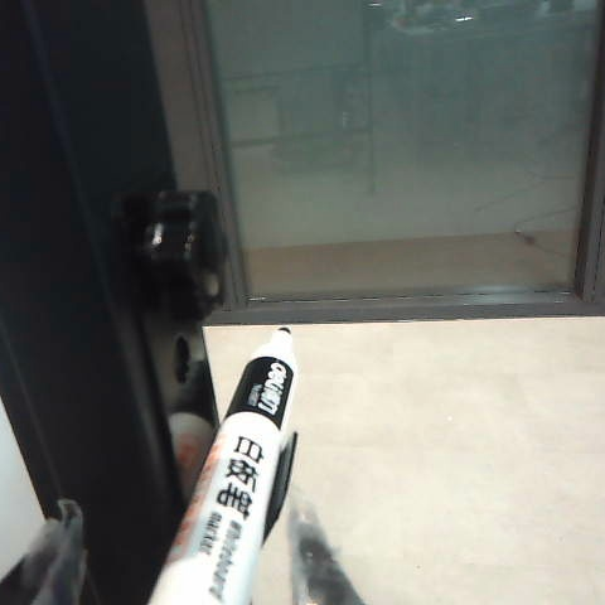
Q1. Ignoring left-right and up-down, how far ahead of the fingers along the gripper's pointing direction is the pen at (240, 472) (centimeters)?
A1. about 1.5 centimeters

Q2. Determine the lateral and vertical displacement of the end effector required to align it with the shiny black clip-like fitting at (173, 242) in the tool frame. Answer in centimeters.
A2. 0.2 centimeters left, 4.2 centimeters up

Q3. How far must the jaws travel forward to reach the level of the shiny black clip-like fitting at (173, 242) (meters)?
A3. about 0.019 meters

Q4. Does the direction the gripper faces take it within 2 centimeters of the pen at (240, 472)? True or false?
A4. true

